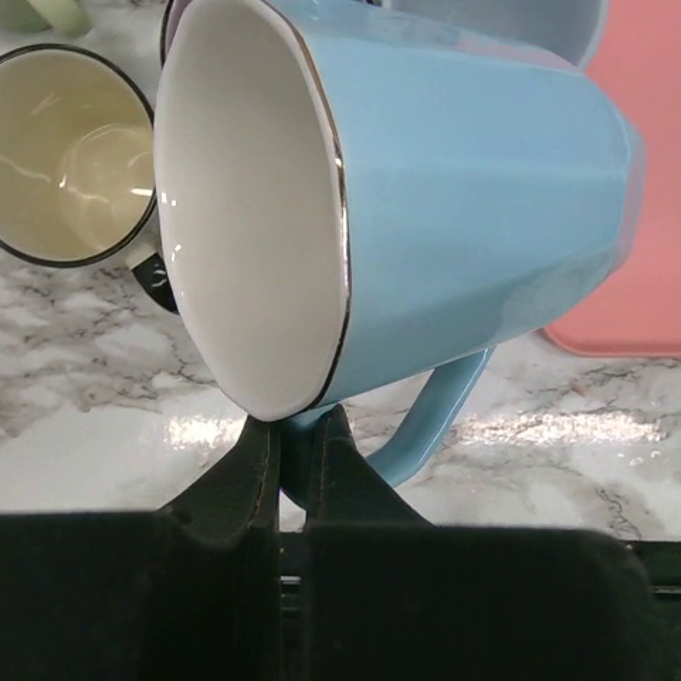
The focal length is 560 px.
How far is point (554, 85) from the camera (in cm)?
10.2
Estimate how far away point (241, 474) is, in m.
0.096
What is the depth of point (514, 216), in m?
0.096
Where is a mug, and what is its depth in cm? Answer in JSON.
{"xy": [390, 199], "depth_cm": 8.5}
